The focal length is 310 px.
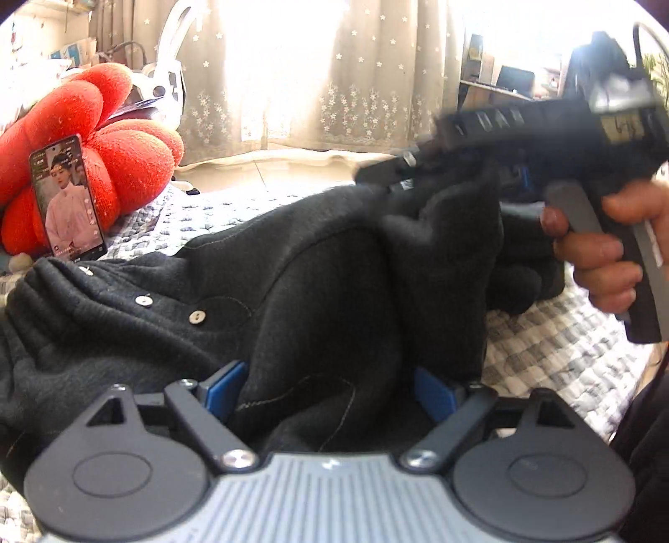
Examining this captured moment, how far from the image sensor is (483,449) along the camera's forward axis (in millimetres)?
62

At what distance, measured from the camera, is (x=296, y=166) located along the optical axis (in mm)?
1789

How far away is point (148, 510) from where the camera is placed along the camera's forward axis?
0.140ft

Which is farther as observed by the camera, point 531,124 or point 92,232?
point 92,232

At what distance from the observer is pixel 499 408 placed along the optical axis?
0.086m

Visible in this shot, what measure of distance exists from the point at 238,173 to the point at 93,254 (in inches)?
59.67

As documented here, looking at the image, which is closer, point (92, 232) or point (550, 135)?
point (550, 135)

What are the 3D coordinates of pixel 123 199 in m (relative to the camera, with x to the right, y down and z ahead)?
(-0.277, -0.129, 0.342)

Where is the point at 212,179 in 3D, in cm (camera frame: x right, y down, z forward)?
(-64.0, -63.0, 156.1)

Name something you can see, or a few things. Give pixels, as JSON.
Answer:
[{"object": "black buttoned garment", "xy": [318, 293]}, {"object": "grey checked quilt", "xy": [556, 347]}]

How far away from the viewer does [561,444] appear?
5.6cm

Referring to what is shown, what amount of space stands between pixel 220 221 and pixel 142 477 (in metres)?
0.348

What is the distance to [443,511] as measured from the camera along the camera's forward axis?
0.047 m

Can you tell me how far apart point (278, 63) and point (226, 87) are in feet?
1.137

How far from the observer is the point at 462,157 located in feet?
0.397

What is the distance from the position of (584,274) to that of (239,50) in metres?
2.003

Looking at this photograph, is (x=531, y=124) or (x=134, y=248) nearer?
(x=531, y=124)

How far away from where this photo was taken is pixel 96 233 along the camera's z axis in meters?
0.301
